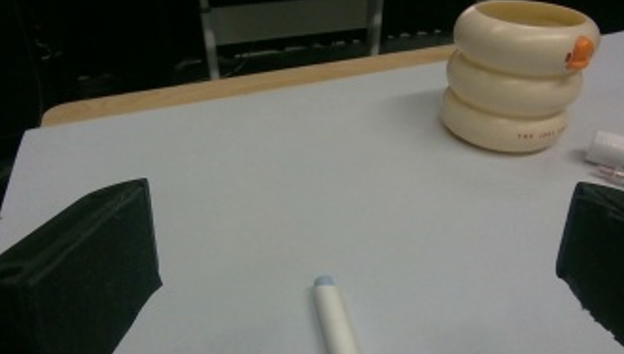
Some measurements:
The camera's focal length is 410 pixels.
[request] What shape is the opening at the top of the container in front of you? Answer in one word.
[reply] Round
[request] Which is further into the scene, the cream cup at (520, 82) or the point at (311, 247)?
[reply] The cream cup at (520, 82)
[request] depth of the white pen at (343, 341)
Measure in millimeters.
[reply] 190mm
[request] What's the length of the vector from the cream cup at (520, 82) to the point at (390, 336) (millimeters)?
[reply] 206mm
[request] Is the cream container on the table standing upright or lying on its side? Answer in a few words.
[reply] Standing upright
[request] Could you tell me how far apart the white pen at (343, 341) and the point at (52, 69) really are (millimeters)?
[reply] 1550mm
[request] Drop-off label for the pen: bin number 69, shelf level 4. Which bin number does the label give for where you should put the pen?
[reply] The label says the pen should go in bin number 69.
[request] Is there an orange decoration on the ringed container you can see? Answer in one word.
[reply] Yes
